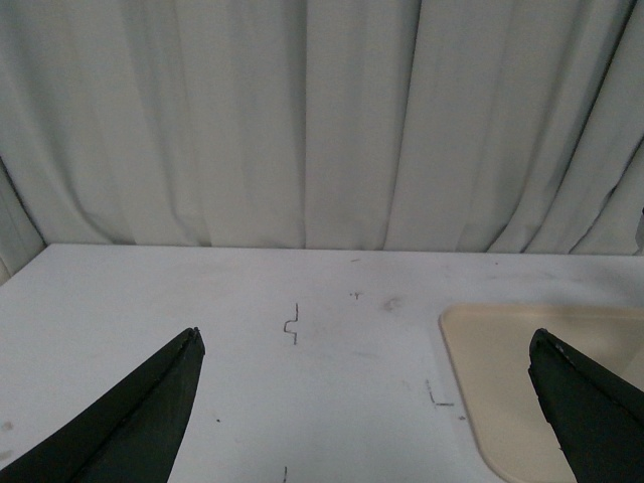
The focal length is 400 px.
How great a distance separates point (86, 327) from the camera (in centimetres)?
45.8

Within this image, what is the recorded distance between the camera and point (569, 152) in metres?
0.512

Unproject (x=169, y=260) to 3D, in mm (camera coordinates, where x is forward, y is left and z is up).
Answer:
(574, 218, -19)

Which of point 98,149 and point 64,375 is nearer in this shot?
point 64,375

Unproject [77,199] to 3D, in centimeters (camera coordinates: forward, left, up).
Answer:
(54.8, 33.6, 6.5)

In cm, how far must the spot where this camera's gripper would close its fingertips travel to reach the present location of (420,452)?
28.8

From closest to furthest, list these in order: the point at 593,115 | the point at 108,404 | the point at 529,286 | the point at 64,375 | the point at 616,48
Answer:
1. the point at 108,404
2. the point at 64,375
3. the point at 616,48
4. the point at 593,115
5. the point at 529,286

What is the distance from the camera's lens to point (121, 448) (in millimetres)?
67

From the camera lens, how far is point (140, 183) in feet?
1.715

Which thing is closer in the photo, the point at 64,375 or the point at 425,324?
the point at 64,375

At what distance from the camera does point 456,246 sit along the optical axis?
597 millimetres

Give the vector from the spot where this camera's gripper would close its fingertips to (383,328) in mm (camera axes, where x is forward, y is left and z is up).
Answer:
(363, -63, -73)

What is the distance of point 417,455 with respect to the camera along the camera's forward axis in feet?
1.093

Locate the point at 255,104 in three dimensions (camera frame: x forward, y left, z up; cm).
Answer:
(46.1, 7.7, 16.4)

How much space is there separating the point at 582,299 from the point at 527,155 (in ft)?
0.659

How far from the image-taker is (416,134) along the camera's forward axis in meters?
0.479

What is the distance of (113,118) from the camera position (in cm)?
47.0

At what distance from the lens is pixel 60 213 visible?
1.836 ft

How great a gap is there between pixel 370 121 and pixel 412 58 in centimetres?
7.9

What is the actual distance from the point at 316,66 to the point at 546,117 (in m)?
0.285

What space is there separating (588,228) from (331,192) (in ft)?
1.255

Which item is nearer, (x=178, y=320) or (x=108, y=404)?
(x=108, y=404)

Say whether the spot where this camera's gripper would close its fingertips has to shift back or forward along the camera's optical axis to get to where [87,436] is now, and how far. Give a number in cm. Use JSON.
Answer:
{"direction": "back", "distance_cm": 3.7}

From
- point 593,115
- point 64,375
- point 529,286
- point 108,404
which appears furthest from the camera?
point 529,286

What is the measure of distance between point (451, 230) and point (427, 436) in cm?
31.0

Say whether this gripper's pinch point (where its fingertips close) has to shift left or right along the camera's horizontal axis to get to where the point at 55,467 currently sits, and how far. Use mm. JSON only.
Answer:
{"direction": "left", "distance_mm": 48}

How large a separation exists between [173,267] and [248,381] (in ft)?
0.776
